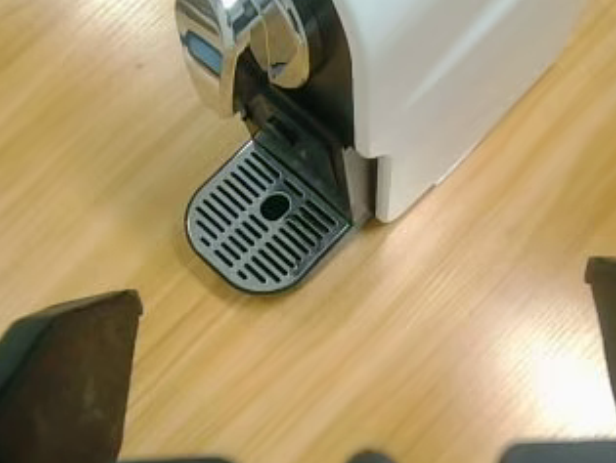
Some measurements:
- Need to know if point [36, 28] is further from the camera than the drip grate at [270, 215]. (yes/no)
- yes
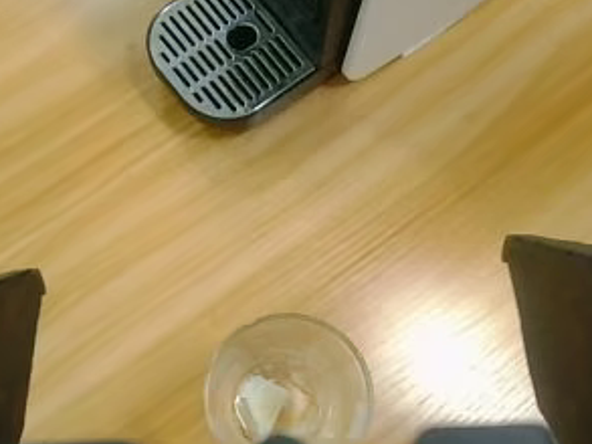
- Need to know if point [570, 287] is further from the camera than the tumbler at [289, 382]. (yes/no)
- no
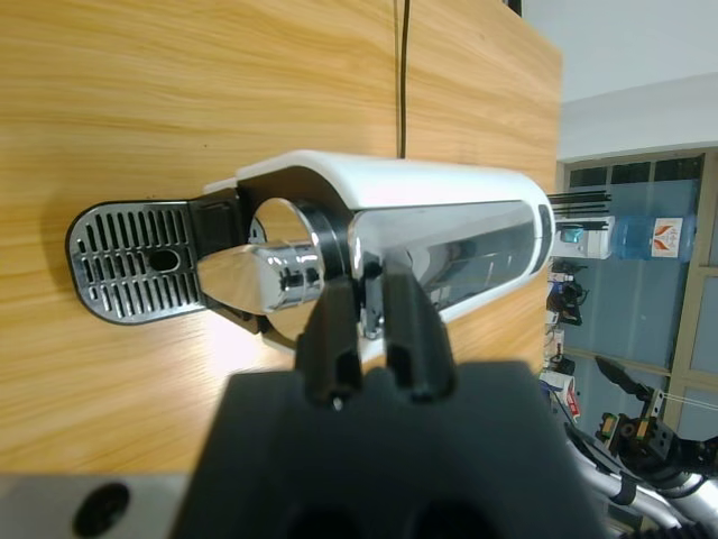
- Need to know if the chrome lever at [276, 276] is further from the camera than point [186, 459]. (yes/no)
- no
